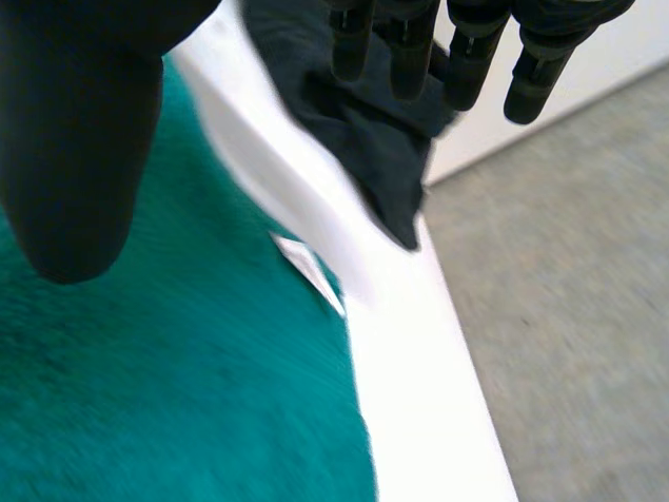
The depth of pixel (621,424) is 53.4 centimeters.
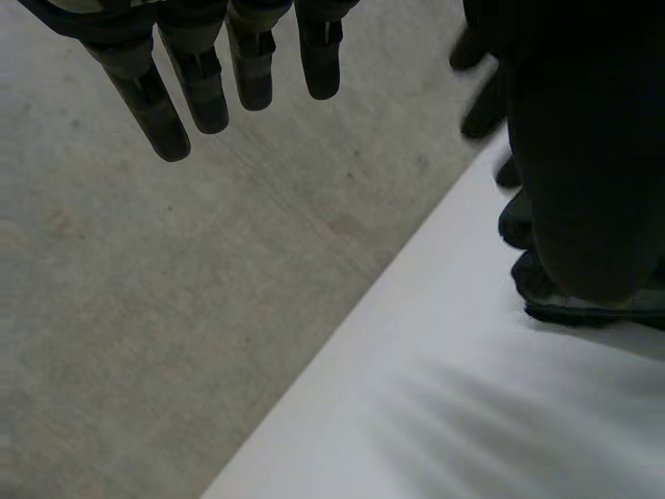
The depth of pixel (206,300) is 61.2 centimeters.
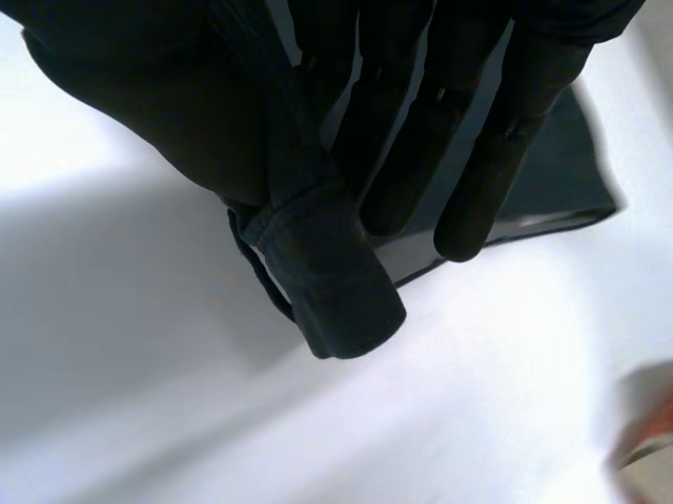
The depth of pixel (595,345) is 32.4 centimeters.
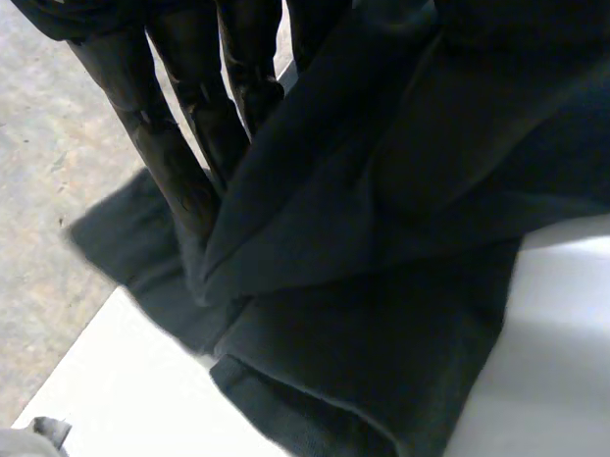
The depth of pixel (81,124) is 47.5 centimeters.
